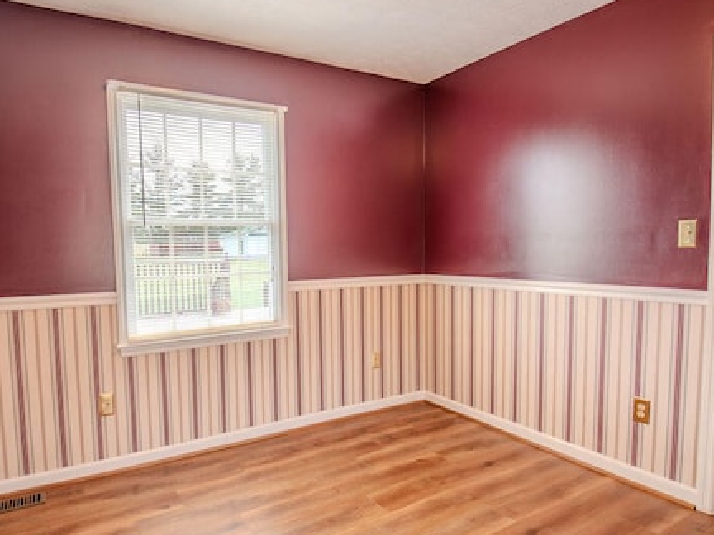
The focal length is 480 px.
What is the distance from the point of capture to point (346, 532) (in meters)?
1.95

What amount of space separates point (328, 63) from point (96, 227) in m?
1.75

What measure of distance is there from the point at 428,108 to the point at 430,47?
67 cm

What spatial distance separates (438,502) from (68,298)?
2.03 meters

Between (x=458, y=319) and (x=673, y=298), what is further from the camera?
(x=458, y=319)

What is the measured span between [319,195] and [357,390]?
4.45ft

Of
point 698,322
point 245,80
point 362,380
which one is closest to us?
point 698,322

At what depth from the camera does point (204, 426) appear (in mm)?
2690

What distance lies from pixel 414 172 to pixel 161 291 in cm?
198

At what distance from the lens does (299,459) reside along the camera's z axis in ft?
8.52

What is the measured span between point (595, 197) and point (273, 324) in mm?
1909

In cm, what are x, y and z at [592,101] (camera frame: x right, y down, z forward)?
(119, -85, 260)

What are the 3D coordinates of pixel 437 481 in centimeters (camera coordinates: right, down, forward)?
(39, 106, 239)

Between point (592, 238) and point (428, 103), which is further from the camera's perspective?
point (428, 103)

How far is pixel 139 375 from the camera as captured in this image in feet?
8.14

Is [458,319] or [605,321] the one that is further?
[458,319]

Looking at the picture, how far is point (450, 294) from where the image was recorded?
3.45 m

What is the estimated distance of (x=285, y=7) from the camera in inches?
92.1

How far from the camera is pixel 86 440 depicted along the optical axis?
2339 millimetres

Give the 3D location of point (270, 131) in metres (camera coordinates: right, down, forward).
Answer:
(-0.53, -0.82, 2.87)

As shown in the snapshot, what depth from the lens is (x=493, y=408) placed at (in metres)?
3.16

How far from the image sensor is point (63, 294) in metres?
2.26

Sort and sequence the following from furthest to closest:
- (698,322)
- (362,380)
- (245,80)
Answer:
1. (362,380)
2. (245,80)
3. (698,322)
